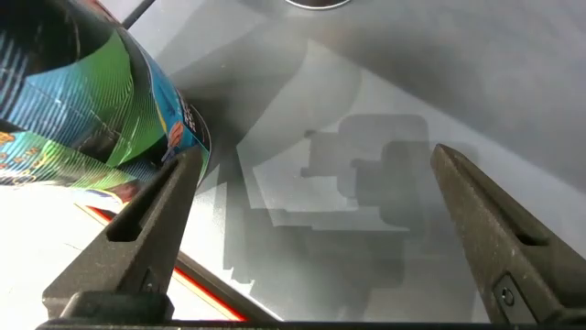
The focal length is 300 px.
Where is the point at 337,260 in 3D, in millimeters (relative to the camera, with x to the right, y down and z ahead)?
(22, 46, 154)

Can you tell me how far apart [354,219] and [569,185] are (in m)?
0.12

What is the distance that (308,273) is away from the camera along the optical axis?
0.15 m

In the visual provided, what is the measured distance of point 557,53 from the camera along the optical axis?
0.18 m

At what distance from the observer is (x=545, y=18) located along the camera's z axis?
0.620 ft

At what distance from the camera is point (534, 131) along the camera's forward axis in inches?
6.67

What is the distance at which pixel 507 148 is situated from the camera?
0.17m

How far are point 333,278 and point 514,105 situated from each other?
14.1 centimetres

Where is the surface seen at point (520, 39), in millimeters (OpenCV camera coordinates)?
(138, -81, 184)

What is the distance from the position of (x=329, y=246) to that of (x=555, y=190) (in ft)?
0.41

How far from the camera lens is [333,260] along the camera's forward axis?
0.15 m

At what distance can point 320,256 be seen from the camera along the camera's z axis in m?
0.15

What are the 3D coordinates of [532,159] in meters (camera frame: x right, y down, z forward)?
(0.130, -0.006, 0.166)

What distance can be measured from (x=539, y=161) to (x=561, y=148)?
16 millimetres

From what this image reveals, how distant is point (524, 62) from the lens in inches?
7.10

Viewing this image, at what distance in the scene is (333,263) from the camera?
6.07 inches
